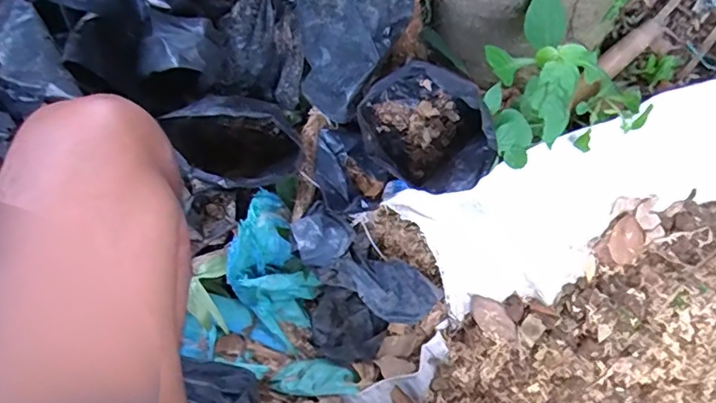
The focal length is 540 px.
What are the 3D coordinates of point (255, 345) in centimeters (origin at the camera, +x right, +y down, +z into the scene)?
(-13.4, 18.7, 69.7)

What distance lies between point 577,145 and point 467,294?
0.733 ft

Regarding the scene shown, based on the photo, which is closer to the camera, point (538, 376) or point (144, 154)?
point (144, 154)

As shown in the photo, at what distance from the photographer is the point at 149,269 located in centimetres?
39.2

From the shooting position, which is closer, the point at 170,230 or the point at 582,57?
the point at 170,230

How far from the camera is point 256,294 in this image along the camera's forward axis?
65.5 cm

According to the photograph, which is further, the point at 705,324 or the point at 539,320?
the point at 539,320

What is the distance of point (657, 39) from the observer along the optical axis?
644mm

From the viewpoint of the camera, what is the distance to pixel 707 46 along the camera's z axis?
65.1 cm

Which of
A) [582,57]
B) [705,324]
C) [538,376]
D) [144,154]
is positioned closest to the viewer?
[144,154]

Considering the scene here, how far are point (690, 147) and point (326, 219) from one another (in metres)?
0.424

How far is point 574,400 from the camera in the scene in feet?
2.057

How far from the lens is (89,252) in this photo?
0.374 m

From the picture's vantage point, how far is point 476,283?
25.71 inches

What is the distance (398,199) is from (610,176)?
24.4 centimetres

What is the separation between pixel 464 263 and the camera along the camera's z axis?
64.4 centimetres

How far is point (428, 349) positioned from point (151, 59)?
1.557 feet

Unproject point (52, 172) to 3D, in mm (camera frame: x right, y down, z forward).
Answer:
(-205, -19, 360)

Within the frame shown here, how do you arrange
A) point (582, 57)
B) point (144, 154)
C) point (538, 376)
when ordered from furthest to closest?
1. point (538, 376)
2. point (582, 57)
3. point (144, 154)

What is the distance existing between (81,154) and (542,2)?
44.6 cm

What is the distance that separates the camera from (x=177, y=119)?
0.582m

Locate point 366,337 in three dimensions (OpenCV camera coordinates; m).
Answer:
(0.009, 0.158, 0.624)

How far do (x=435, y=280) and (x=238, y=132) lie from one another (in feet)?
1.063
